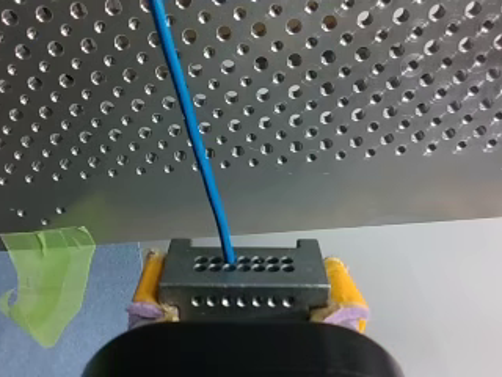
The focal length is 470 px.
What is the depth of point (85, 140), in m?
0.32
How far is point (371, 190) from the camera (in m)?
0.34
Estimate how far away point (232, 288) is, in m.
0.11
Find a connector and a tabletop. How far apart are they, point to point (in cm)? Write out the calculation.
Connector: pixel (242, 277), depth ≈ 11.5 cm
Tabletop: pixel (455, 281), depth ≈ 58.5 cm
Difference in the image plane ≈ 27.8 cm
Depth difference = 58.5 - 11.5 = 47.0 cm
Distance = √(difference in the image plane² + depth difference²) = √(27.8² + 47.0²) = 54.6 cm
